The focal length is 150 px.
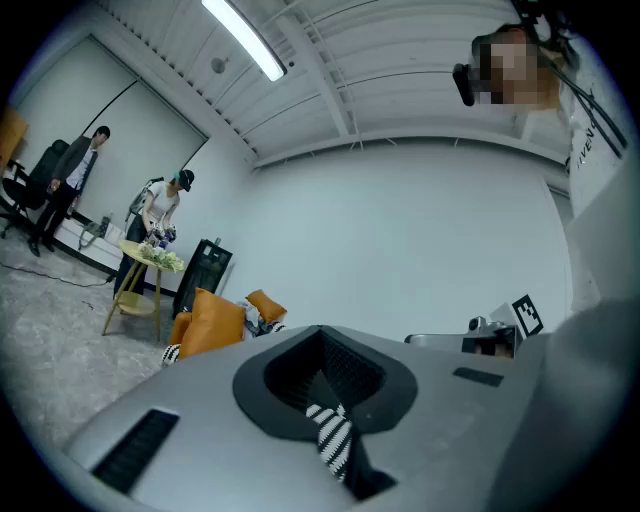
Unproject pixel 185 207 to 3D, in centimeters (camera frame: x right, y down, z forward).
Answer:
(-200.3, -69.8, 178.4)

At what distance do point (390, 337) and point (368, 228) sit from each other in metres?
0.79

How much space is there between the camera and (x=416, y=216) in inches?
39.46

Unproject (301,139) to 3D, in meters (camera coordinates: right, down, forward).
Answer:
(-0.259, -1.724, 1.949)

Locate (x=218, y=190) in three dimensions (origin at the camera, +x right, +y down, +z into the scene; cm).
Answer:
(-168.1, -106.4, 215.5)

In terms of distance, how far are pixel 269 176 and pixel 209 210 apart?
3.821ft

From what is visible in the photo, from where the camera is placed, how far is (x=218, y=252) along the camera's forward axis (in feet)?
5.31

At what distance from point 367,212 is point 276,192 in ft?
4.56

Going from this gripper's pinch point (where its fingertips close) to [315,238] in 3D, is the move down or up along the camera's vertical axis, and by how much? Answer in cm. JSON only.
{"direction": "up", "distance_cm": 19.1}

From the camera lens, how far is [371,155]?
1.50 meters

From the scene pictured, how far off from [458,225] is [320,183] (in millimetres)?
1405

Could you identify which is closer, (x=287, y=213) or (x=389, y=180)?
(x=389, y=180)

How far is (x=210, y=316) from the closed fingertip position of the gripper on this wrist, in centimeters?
89.2

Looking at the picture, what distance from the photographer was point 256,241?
1735 mm

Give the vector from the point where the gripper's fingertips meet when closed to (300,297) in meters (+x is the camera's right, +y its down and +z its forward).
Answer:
(-0.151, 0.291, 1.043)

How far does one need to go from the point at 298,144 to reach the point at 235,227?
1.64 meters

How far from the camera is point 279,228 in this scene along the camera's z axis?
1630 millimetres

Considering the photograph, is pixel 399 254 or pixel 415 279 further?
pixel 399 254

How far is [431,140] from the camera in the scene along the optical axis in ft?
3.99

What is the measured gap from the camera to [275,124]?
1.78 m

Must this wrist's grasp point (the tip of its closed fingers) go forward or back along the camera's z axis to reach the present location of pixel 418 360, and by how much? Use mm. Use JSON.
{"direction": "back", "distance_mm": 54}

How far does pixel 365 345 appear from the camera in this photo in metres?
0.08

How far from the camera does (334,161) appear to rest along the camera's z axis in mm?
1730

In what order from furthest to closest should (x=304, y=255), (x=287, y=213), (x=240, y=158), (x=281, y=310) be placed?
(x=240, y=158), (x=287, y=213), (x=304, y=255), (x=281, y=310)

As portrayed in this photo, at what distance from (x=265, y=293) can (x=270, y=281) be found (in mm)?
121

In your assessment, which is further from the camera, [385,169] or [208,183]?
[208,183]

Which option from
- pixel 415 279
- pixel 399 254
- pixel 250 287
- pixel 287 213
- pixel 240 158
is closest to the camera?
pixel 415 279
